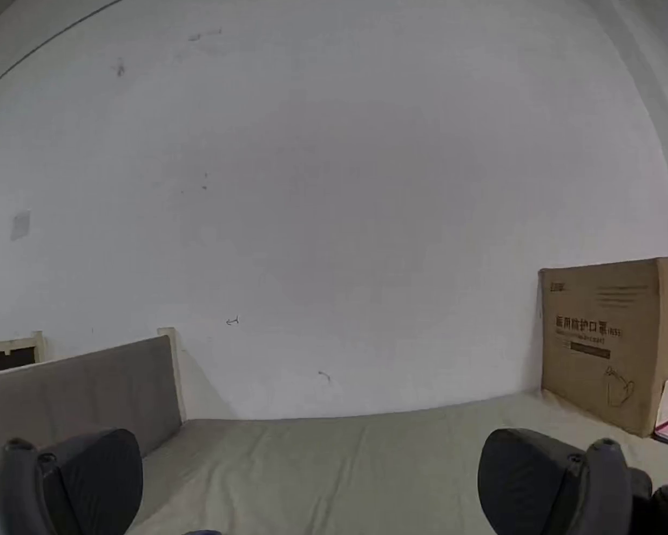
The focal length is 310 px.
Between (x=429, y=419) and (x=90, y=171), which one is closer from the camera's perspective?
(x=429, y=419)

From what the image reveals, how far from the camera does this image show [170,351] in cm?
103.5

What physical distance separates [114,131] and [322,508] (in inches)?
68.18

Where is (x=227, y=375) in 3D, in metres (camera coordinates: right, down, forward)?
(-0.406, 0.413, 1.076)

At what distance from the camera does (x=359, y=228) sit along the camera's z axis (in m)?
1.12

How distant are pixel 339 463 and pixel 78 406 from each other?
2.267 ft

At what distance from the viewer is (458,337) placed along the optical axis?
1084mm

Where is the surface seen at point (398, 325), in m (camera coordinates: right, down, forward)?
(0.235, 0.206, 1.088)

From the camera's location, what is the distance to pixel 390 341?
3.554 ft

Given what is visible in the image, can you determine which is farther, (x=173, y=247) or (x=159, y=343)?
(x=173, y=247)

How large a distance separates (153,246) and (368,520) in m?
1.21

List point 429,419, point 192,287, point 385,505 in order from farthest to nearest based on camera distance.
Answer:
point 192,287 > point 429,419 > point 385,505

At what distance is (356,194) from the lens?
1.13 meters

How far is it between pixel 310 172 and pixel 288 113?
0.29 meters

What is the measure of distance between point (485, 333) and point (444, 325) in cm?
18.3

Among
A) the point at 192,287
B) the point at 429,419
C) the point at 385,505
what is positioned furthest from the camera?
the point at 192,287

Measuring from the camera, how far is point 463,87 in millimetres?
1162

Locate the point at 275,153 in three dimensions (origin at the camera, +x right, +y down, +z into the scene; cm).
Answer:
(-22.2, -45.2, 114.4)

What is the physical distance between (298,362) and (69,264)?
1.21 metres

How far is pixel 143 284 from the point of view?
3.633 ft

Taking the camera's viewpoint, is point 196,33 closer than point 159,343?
No

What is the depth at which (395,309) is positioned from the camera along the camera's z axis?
3.587ft

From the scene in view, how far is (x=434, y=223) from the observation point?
1.12m
